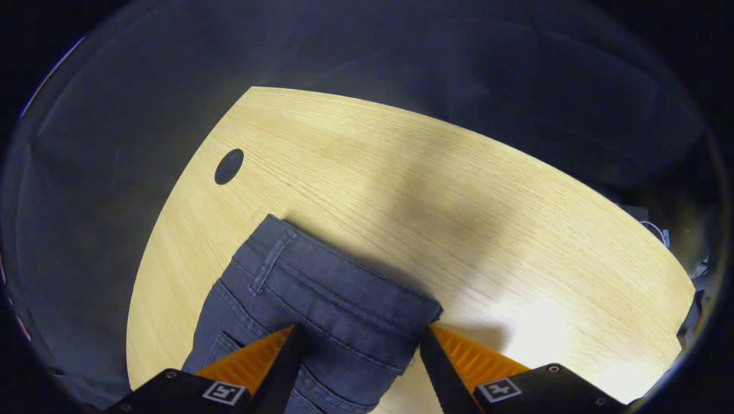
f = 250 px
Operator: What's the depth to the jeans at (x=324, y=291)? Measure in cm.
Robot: 14.4 cm.
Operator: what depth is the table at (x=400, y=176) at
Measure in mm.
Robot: 176 mm.
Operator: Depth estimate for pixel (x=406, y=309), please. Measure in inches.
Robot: 5.1 in.
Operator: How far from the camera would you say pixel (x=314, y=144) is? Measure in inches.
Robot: 8.8 in.
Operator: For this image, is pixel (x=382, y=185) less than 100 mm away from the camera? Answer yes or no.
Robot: No.
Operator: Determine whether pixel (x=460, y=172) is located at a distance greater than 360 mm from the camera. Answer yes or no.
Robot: No.
